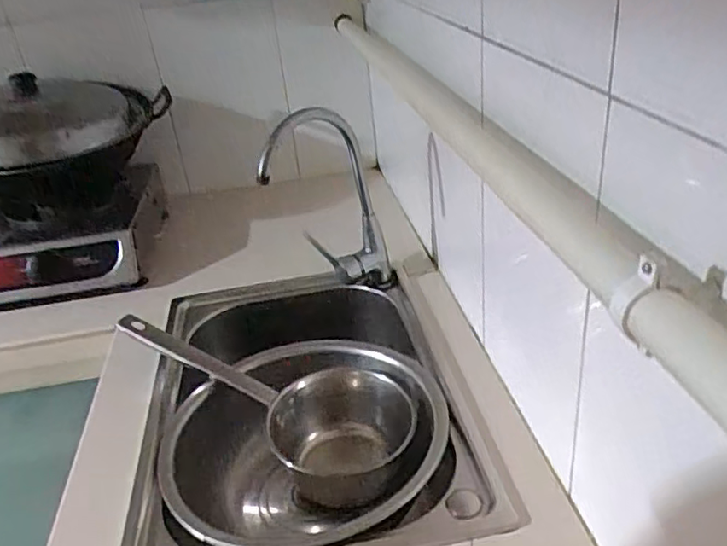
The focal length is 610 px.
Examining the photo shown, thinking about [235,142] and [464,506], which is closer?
[464,506]

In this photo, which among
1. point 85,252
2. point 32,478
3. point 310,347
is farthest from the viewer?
point 32,478

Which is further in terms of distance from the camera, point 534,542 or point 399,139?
point 399,139

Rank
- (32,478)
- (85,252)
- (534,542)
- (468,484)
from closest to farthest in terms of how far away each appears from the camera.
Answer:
1. (534,542)
2. (468,484)
3. (85,252)
4. (32,478)

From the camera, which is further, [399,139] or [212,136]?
[399,139]

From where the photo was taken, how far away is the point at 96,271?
37.78 inches

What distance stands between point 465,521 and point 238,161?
0.778 meters

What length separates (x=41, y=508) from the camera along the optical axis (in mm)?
1088

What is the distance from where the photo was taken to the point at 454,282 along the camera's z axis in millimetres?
961

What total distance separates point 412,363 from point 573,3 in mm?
654

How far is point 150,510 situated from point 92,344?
382mm

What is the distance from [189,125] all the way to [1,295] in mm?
408

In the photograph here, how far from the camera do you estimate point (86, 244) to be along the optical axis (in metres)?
0.943

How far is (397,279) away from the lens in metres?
0.948

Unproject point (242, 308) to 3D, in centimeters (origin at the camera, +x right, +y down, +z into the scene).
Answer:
(-18.6, 5.5, 94.5)

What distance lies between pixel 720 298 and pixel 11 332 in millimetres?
952

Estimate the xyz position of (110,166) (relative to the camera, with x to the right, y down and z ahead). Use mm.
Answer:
(-414, -174, 1004)

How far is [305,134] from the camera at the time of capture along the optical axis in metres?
1.212

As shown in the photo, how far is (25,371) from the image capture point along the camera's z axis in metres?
0.962

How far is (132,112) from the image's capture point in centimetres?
104.8

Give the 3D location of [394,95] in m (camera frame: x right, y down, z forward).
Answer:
(0.056, -0.320, 1.102)

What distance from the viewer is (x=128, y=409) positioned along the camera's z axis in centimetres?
98.0

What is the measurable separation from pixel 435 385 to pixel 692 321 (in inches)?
19.02
